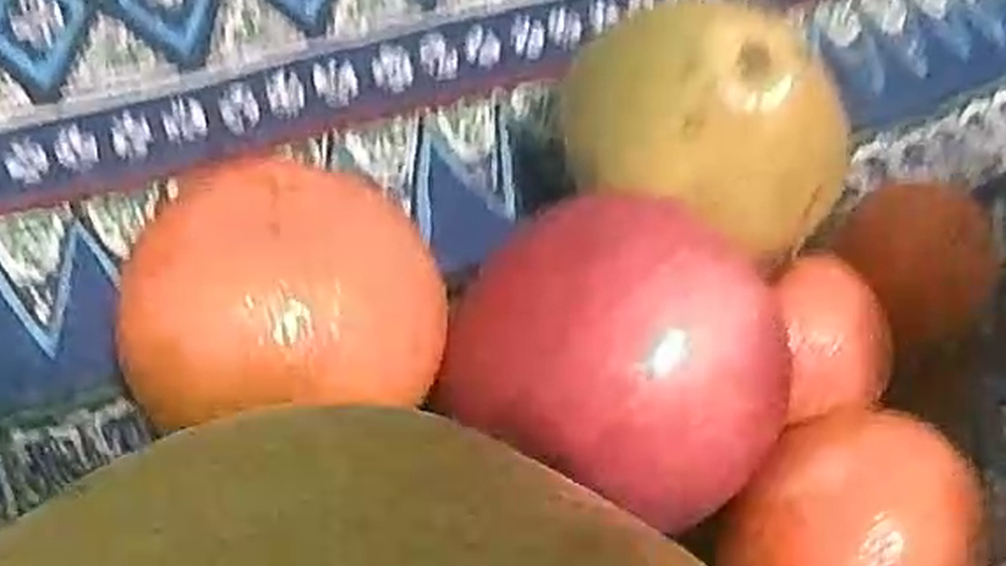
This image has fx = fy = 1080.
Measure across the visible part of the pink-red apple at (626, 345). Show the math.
Real size ≈ 6.8 cm
Endpoints: (481, 266), (781, 429)
Apparent size = √((781 - 481)² + (429 - 266)²) = 341 px
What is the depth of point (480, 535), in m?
0.082
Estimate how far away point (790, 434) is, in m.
0.212
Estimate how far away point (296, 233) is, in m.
0.206
